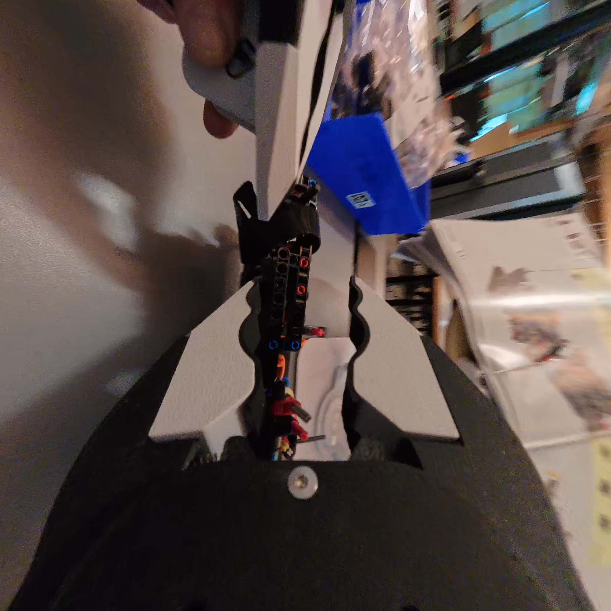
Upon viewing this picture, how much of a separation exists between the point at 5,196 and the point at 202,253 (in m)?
0.10

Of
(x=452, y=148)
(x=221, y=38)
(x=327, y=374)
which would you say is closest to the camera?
(x=221, y=38)

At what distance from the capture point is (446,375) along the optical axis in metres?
0.08

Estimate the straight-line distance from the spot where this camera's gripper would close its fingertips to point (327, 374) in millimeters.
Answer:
231

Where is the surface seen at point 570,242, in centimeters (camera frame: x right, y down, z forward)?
(29.5, -7.0, 28.6)

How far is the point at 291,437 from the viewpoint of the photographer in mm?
144

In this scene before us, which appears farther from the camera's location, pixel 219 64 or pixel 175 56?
pixel 175 56

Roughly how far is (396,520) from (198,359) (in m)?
0.07

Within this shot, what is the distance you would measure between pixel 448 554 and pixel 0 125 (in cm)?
21.2

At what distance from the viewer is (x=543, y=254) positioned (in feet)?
0.89

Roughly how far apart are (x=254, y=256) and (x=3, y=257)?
111 mm

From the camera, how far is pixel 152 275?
0.17 m

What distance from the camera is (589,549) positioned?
248mm

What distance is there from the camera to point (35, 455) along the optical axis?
0.398 ft

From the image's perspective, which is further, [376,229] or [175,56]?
[376,229]

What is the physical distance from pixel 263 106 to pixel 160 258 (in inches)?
4.58

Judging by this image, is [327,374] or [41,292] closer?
[41,292]

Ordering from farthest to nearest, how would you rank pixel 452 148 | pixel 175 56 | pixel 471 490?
pixel 452 148 > pixel 175 56 > pixel 471 490

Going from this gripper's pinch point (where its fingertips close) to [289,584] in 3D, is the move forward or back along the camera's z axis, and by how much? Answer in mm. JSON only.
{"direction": "back", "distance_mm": 114}

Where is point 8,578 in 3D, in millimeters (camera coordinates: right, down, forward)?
(-132, 121, 114)

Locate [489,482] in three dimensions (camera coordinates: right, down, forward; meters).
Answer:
(0.038, 0.037, 0.053)

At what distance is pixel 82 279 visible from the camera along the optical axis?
0.449 feet

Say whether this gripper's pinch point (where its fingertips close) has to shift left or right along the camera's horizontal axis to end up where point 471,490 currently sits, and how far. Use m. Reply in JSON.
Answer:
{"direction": "right", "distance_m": 0.033}

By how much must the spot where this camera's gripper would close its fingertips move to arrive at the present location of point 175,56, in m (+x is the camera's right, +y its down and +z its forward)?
(-0.092, -0.161, 0.028)

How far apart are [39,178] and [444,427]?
0.20 m

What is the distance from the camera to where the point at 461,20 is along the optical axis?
14.106 ft

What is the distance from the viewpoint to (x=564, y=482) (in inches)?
9.45
